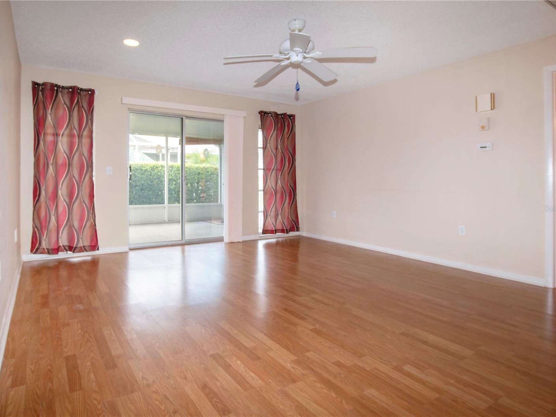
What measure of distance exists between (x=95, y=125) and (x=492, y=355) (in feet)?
16.9

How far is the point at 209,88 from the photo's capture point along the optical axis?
5.71m

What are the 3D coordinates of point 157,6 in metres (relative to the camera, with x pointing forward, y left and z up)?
(3.02, 1.03, 1.73)

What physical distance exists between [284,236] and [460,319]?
13.9 feet

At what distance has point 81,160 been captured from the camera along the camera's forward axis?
15.6ft

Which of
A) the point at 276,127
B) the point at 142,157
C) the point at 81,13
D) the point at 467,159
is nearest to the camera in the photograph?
the point at 81,13

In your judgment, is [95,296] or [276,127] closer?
[95,296]

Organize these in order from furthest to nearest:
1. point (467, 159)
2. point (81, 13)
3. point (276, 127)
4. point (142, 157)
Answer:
point (276, 127) → point (142, 157) → point (467, 159) → point (81, 13)

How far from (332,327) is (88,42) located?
3.79 meters

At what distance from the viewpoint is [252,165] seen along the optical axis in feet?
21.2

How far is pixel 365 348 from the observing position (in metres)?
2.27

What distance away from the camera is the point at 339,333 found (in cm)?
249

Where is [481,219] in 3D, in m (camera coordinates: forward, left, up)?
(4.29, -2.39, -0.12)

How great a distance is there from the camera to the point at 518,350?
227 centimetres

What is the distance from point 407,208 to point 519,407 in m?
3.60

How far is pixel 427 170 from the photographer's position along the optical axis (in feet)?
15.8

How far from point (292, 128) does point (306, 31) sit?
10.8ft

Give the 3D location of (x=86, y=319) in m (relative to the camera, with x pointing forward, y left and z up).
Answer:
(2.62, 1.44, -0.83)

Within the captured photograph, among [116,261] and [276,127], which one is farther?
[276,127]

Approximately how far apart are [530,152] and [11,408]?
187 inches

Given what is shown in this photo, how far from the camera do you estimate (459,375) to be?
77.4 inches

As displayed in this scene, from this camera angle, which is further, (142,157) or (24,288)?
(142,157)

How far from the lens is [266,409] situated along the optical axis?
1.63 meters
